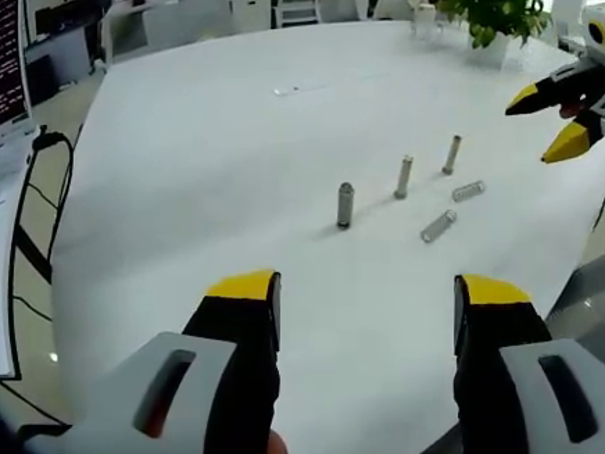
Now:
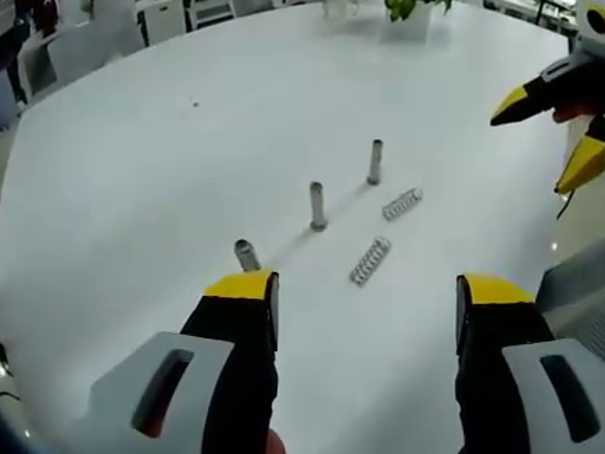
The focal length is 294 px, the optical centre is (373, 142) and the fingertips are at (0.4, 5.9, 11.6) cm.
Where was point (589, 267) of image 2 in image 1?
out of view
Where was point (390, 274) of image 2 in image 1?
[453, 240]
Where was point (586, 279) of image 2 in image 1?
[604, 278]
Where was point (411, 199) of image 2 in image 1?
[476, 189]
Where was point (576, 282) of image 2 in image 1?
[597, 279]
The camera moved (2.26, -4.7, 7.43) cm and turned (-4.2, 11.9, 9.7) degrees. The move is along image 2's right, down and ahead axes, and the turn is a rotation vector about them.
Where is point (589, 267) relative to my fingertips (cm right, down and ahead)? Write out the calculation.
In image 1: out of view, so can't triangulate
Estimated depth ≈ 20.5 cm
Right of the camera ≈ 20.6 cm
Down from the camera ≈ 11.8 cm
Offset = (right, down, depth) - fingertips = (20.6, 11.8, 20.5) - (0.4, 5.9, 11.6) = (20.2, 5.9, 8.9) cm
Would the fingertips close on that exact spot? no
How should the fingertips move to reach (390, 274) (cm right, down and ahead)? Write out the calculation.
In image 1: (453, 240)
Lens distortion: small
Without the rotation = (453, 240) rotated by (4.2, -11.9, -9.7) degrees = (402, 204)
Shift in y = 204 - 274 = -70 px
Pixels from centre = 204 - 142 = 62 px
Depth = (focal length * move down - pixels from centre * move ahead) / shift = (294 * (-4.7) - 62 * 7.43) / (-70) = (-1381.8 - 460.66) / (-70) = -1842.46 / (-70) = 26.3 cm
Right of the camera ≈ 1.7 cm
Down from the camera ≈ 12.7 cm
Offset = (right, down, depth) - fingertips = (1.7, 12.7, 26.3) - (0.4, 5.9, 11.6) = (1.3, 6.8, 14.7) cm
Would the fingertips close on that exact spot? no
